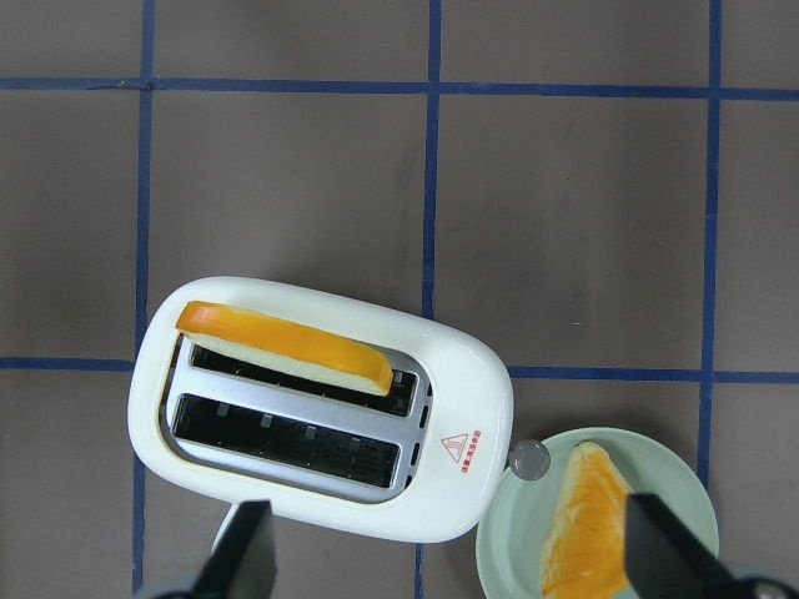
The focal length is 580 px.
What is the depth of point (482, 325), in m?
0.497
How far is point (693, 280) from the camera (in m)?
0.495
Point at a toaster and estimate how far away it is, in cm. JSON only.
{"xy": [403, 464], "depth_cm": 33.5}
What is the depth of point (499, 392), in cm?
33.6
